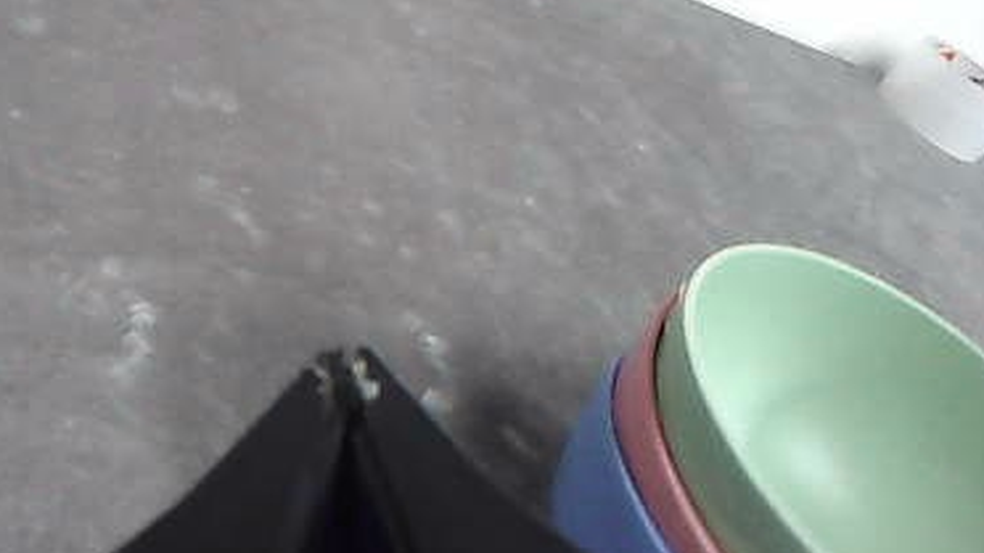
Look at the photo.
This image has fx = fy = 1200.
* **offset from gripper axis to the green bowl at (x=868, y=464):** right: 7 inches / down: 7 inches
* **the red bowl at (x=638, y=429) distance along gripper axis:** 7 inches
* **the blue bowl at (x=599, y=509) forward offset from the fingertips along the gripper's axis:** 7 inches
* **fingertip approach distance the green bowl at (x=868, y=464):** 9 inches
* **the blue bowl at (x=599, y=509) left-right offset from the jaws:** right: 3 inches
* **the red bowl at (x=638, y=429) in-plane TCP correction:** right: 3 inches / down: 5 inches
